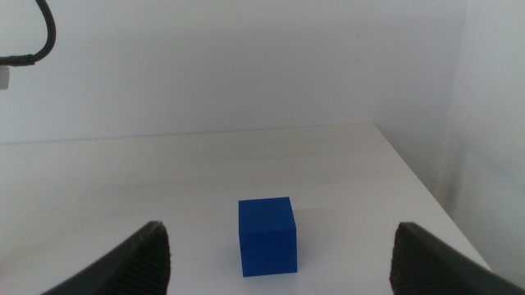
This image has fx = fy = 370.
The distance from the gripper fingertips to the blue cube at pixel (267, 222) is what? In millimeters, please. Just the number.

207

